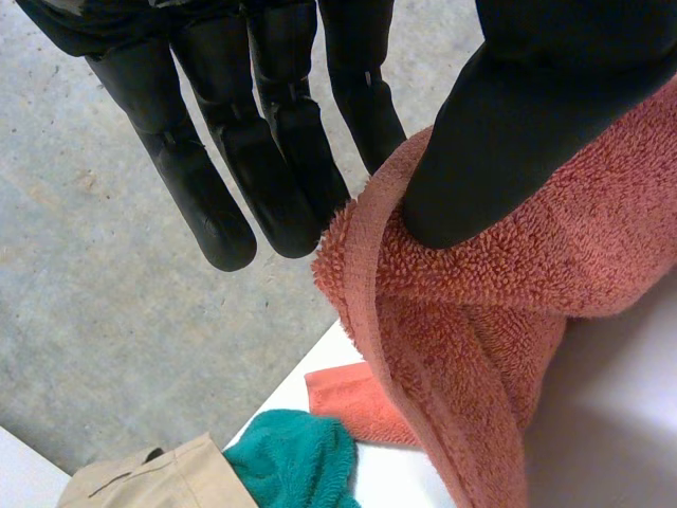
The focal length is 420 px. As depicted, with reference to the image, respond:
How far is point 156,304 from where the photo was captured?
1.990 ft

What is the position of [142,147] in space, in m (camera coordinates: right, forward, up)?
(-0.287, 0.600, 0.160)

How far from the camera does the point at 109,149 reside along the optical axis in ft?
1.939

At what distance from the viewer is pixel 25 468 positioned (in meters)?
0.539

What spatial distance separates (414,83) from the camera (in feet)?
2.248

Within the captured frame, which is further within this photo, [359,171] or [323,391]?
[359,171]

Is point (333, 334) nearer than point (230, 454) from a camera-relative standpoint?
No

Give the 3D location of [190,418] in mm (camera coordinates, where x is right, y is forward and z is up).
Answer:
(-223, 619, -241)

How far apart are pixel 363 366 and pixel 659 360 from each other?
0.225 m

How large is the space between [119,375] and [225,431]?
17.7 cm

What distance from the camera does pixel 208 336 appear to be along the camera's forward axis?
2.042 feet

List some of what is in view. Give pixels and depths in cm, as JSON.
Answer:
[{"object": "green cloth", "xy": [291, 460], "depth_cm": 28.4}, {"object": "beige garment", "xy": [160, 482], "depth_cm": 32.7}]

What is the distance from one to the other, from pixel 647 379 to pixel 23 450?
70.2 centimetres

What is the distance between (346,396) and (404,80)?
0.536 m

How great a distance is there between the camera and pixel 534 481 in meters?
0.187

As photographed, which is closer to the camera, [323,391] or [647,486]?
[647,486]

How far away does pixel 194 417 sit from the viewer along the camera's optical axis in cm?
62.0

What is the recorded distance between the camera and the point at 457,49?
700 mm
